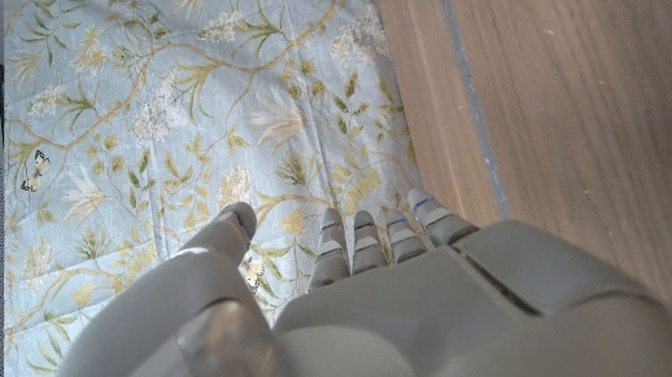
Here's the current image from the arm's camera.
Prompt: At what distance from the camera does the spot at (51,194) appear? [centimetres] Roughly is fine.
Response: 58 centimeters

Prompt: The spot at (354,130) and the spot at (110,25): which is further from the camera?
Response: the spot at (110,25)

Prompt: is the spot at (528,53) more distant from the lens than the spot at (480,202)
Write 1 for yes and 0 for no.
Response: 0

Prompt: Camera distance of the spot at (480,156)? [centimetres] Roughly is fine.
Response: 27 centimeters

Prompt: I'd like the distance from the camera to the spot at (188,191). [centimetres] Roughly is fine.
Response: 54 centimeters

Prompt: Give me the direct distance from the spot at (188,191) to the spot at (110,25). [centimetres] Roughly is fine.
Response: 42 centimeters

